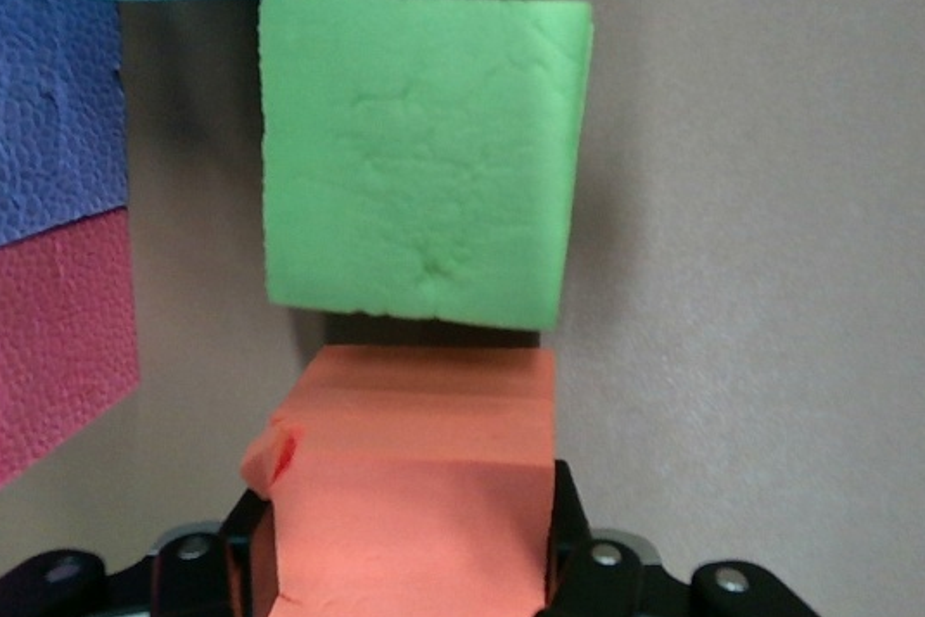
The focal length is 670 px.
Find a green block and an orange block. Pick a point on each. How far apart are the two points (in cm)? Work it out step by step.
Green block: at (426, 113), depth ~ 12.2 cm
Orange block: at (403, 460), depth ~ 12.3 cm
Difference across the image ~ 6.4 cm
Depth difference = 12.3 - 12.2 = 0.1 cm
Straight-line distance = sqrt(difference across the image**2 + depth difference**2) = sqrt(6.4**2 + 0.1**2) = 6.4 cm
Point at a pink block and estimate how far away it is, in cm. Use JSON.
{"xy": [18, 330], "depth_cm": 16.4}
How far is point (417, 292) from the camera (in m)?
0.132
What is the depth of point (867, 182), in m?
0.167
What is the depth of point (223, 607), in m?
0.092
